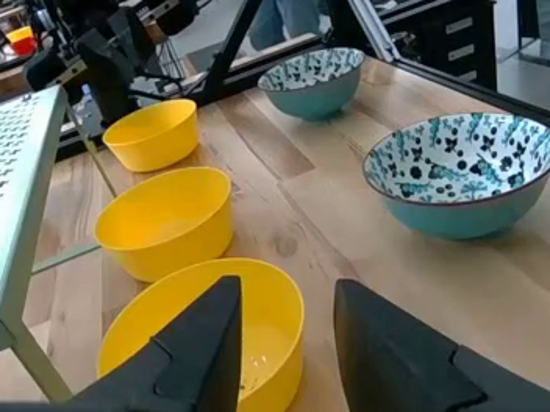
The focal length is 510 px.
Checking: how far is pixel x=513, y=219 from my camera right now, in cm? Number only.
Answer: 32.6
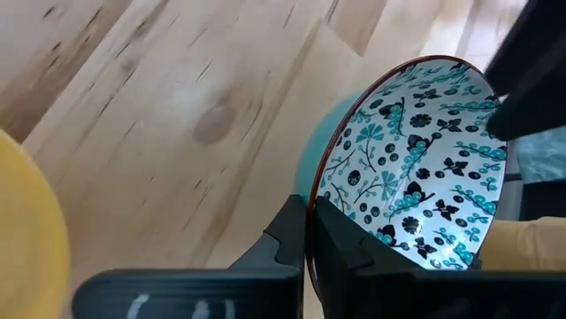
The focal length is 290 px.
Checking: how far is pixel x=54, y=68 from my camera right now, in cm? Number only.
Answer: 13.0
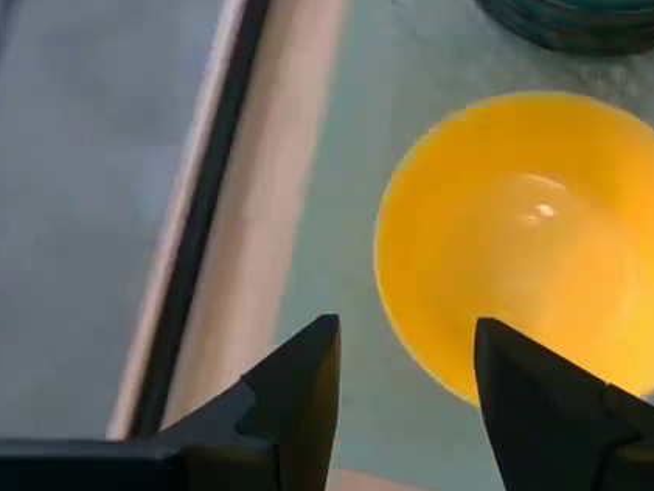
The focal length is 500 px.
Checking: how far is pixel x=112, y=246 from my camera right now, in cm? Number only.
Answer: 150.2
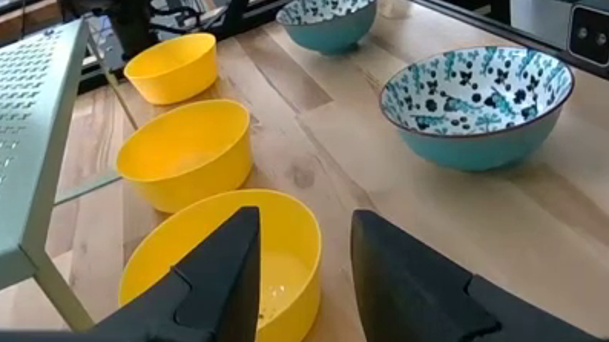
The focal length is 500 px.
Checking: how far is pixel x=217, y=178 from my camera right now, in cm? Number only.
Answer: 39.6
